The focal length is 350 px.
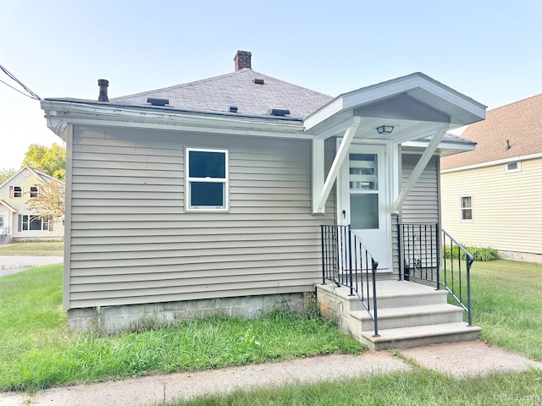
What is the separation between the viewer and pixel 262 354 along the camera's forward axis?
379cm

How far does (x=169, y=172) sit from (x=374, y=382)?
145 inches

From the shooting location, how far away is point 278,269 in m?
5.37

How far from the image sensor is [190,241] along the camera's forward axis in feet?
16.6

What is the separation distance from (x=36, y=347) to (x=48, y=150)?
44.3 meters

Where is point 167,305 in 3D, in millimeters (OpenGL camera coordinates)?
(-1475, -1463, -4926)

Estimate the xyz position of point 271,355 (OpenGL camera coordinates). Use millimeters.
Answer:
(5, -1662, -3768)

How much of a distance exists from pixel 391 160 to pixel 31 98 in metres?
5.50

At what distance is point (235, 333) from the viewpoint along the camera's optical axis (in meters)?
4.38

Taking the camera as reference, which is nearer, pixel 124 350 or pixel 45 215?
pixel 124 350

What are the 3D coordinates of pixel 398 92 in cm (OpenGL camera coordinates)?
(160, 139, -436)

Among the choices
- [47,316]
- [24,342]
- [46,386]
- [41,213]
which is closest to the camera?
[46,386]

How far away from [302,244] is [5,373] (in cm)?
387

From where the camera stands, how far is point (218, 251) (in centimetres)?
516

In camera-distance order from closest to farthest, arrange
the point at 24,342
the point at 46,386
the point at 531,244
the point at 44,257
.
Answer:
1. the point at 46,386
2. the point at 24,342
3. the point at 531,244
4. the point at 44,257

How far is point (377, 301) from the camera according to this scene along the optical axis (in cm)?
463

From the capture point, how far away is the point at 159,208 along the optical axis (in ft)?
16.3

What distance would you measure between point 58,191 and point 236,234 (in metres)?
26.0

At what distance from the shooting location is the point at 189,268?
503cm

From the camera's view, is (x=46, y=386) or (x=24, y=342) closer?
(x=46, y=386)

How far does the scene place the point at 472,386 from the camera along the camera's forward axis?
2.95 metres

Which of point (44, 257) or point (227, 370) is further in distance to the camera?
point (44, 257)

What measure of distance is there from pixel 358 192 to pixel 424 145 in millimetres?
1573
